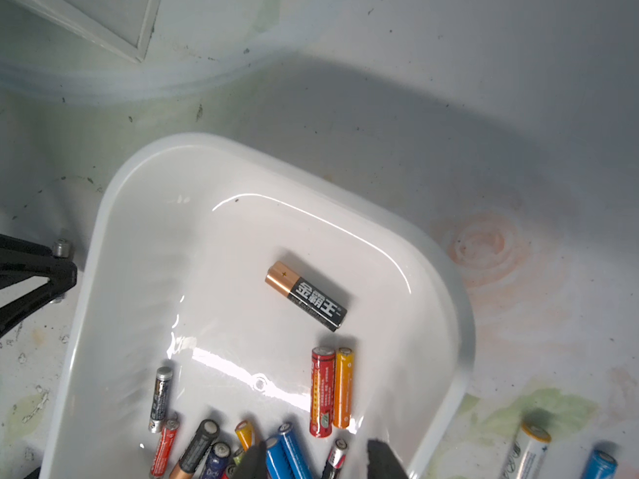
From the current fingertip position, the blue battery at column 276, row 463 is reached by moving 1 in to the left, 4 in down and 3 in forward.
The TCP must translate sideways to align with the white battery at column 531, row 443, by 5 in to the right.
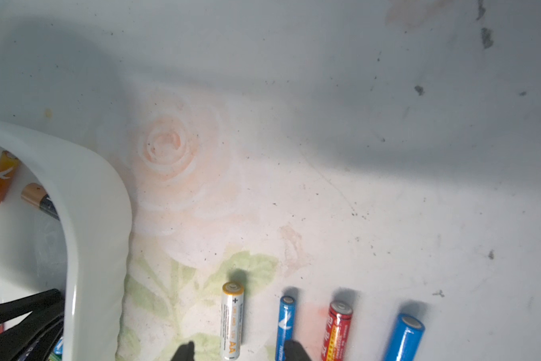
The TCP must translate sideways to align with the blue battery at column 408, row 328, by 4 in to the right.
